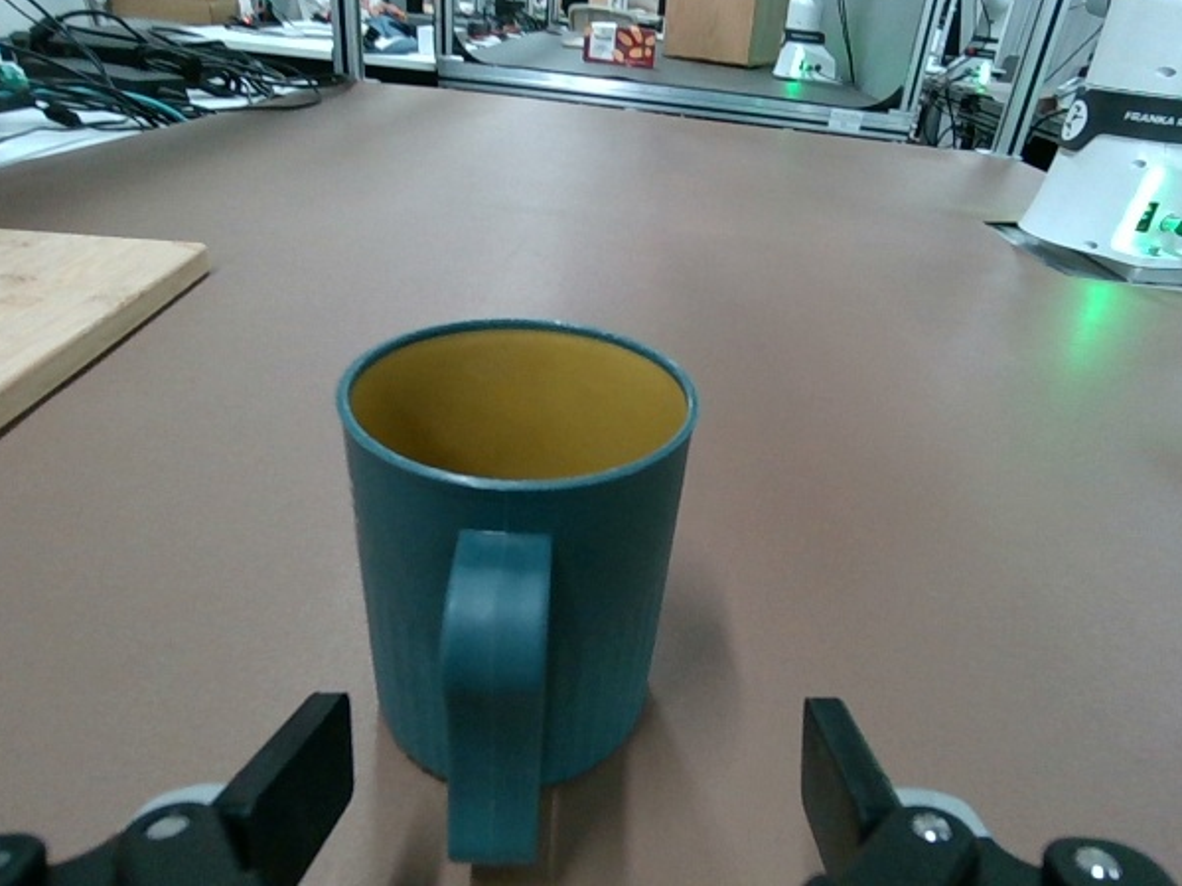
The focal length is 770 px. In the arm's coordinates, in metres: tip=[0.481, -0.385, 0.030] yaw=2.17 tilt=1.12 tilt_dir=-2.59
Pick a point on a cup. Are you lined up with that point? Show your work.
Cup: at (517, 446)
Spot straight below the gripper: (571, 812)
Offset right in the picture ≈ -0.022 m
Offset up in the picture ≈ 0.077 m
Picture right, in the arm's axes = (cos(yaw), sin(yaw)) = (cos(2.17), sin(2.17)) = (-0.564, 0.826)
Picture up, in the arm's axes = (-sin(yaw), cos(yaw)) = (-0.826, -0.564)
Move = offset right × picture right + offset up × picture up = -0.022 × (-0.564, 0.826) + 0.077 × (-0.826, -0.564) = (-0.051, -0.062) m
New position = tip + move = (0.481, -0.385) + (-0.051, -0.062) = (0.430, -0.447) m
Length of the move = √((-0.051)² + (-0.062)²) = 0.080 m
Lined up (within 0.02 m)? 0.080 ≥ 0.02, so no
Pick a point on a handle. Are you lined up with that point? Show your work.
Handle: at (500, 575)
Spot straight below the gripper: (571, 812)
Offset right in the picture ≈ -0.016 m
Offset up in the picture ≈ -0.007 m, after correcting for the viewing angle (in raw pixels, the point is above the landing spot)
Picture right, in the arm's axes = (cos(yaw), sin(yaw)) = (cos(2.17), sin(2.17)) = (-0.564, 0.826)
Picture up, in the arm's axes = (-sin(yaw), cos(yaw)) = (-0.826, -0.564)
Move = offset right × picture right + offset up × picture up = -0.016 × (-0.564, 0.826) + (-0.007) × (-0.826, -0.564) = (0.015, -0.009) m
New position = tip + move = (0.481, -0.385) + (0.015, -0.009) = (0.496, -0.394) m
Length of the move = √(0.015² + (-0.009)²) = 0.017 m
Lined up (within 0.02 m)? 0.017 < 0.02, so yes
